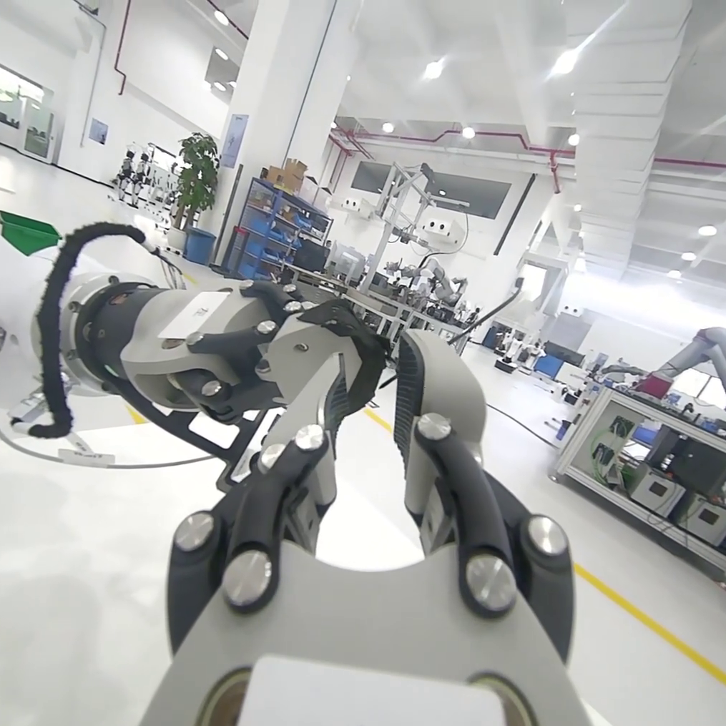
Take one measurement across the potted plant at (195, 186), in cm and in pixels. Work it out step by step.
Real span ~ 143.4 cm
Endpoints: (189, 229), (203, 133)
Span in pixels = sqrt((203 - 189)**2 + (229 - 133)**2) = 97 px
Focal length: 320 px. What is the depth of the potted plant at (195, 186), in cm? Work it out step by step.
Distance from the camera = focal length * real span / span in pixels = 320 * 143.4 / 97 = 473.1 cm
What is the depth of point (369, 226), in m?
5.38
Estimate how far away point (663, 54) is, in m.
3.10
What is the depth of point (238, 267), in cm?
493.0
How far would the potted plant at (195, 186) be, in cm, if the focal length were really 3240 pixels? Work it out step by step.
Distance from the camera = focal length * real span / span in pixels = 3240 * 143.4 / 97 = 4789.9 cm
